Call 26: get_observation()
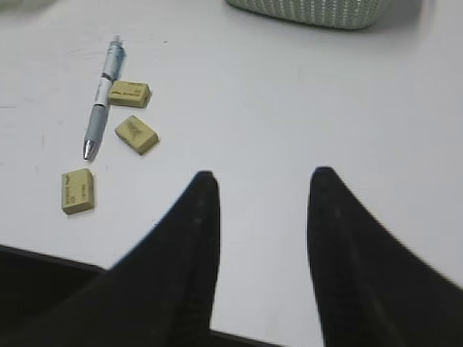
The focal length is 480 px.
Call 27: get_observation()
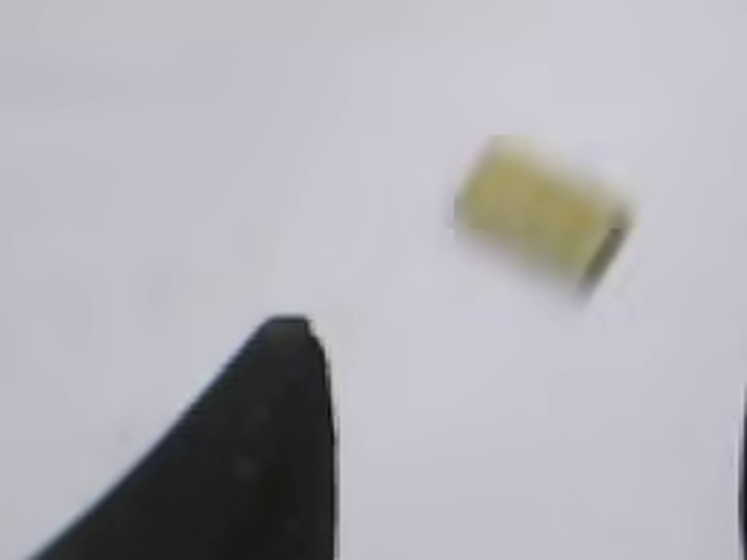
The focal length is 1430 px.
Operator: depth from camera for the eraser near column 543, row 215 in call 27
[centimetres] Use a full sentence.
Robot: Measured from the camera, the eraser near column 543, row 215 in call 27 is 30.8 centimeters away.
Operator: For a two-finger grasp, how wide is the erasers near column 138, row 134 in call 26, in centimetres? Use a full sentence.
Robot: The width across the erasers near column 138, row 134 in call 26 works out to 2.2 centimeters.
